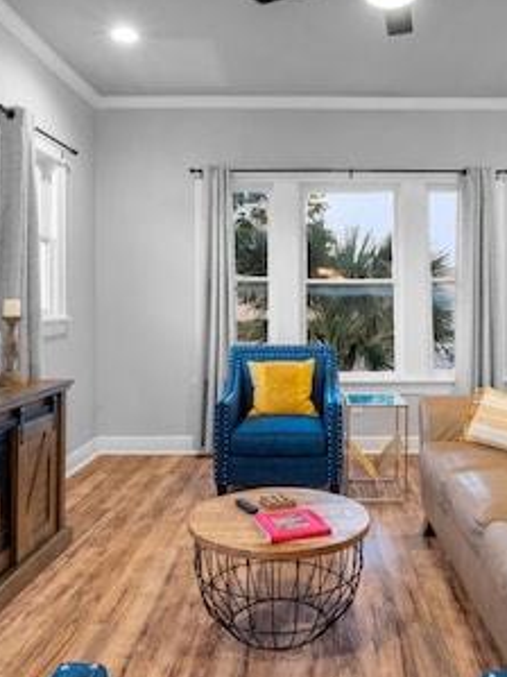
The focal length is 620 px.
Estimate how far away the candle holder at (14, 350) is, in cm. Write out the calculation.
Opposite edges: (14, 316), (14, 383)
Actual size: about 32.9 cm
Apparent size = 383 - 316 = 67 px
Distance = focal length * actual size / apparent size = 620 * 32.9 / 67 = 304.4 cm
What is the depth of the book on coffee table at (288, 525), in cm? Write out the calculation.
Opposite edges: (259, 528), (325, 520)
Actual size: about 22.7 cm
Apparent size = sqrt((325 - 259)^2 + (528 - 520)^2) = 66 px
Distance = focal length * actual size / apparent size = 620 * 22.7 / 66 = 213.2 cm
